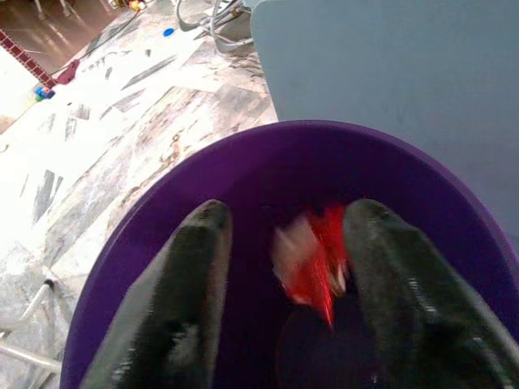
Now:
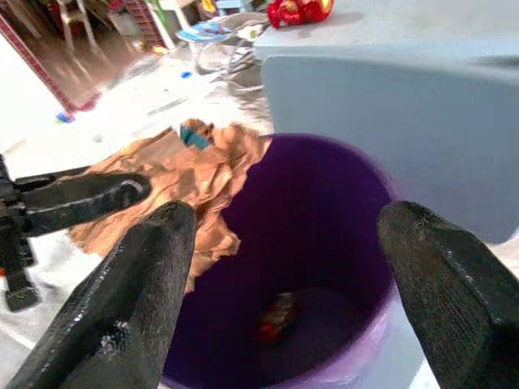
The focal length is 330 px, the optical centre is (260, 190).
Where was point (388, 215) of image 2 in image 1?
on the gripper
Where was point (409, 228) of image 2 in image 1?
on the gripper
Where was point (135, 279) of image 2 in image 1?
on the gripper
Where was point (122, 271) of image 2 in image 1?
on the gripper
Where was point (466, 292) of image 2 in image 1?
on the gripper
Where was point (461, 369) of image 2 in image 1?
on the gripper
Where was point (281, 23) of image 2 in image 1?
out of view
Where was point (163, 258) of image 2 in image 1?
on the gripper
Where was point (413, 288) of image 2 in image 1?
on the gripper
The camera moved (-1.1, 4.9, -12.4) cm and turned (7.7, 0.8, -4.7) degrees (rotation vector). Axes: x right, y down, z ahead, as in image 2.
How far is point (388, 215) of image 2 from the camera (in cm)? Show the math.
Match in image 1: it moves with the camera, so can't triangulate
Depth by eye ≈ 9.8 cm
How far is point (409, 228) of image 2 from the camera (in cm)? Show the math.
Match in image 1: it moves with the camera, so can't triangulate
Depth by eye ≈ 8.3 cm
